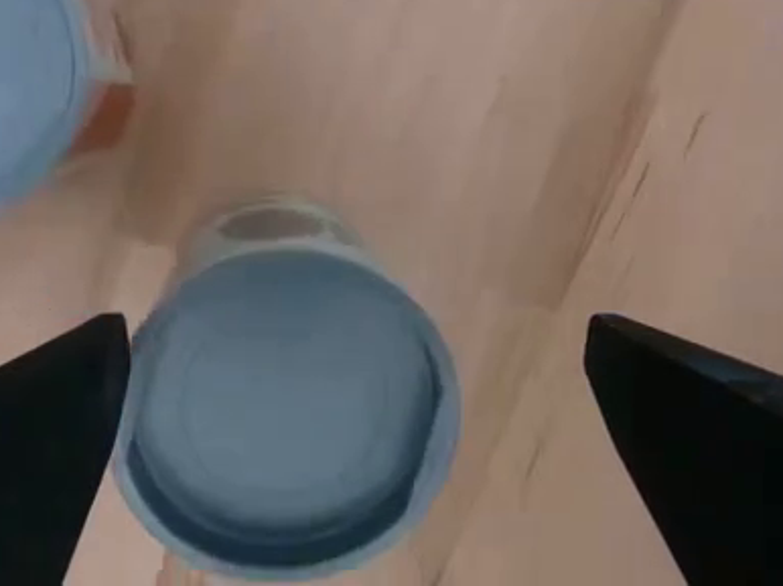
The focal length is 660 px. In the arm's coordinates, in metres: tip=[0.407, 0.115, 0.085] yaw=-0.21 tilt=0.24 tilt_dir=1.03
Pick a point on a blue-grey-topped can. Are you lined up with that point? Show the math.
Blue-grey-topped can: at (280, 404)
Where the gripper would land: (358, 316)
Gap right in the image ~ -0.015 m
Gap up in the image ~ -0.017 m
Image right, in the arm's axes = (cos(yaw), sin(yaw)) = (cos(-0.21), sin(-0.21)) = (0.978, -0.208)
Image up, in the arm's axes = (-sin(yaw), cos(yaw)) = (0.208, 0.978)
Move = gap right * image right + gap up * image up = -0.015 * (0.978, -0.208) + (-0.017) * (0.208, 0.978) = (-0.018, -0.014) m
New position = tip + move = (0.407, 0.115) + (-0.018, -0.014) = (0.389, 0.101) m
Length of the move = sqrt((-0.018)**2 + (-0.014)**2) = 0.023 m
Lined up (within 0.02 m)? 0.023 >= 0.02, so no
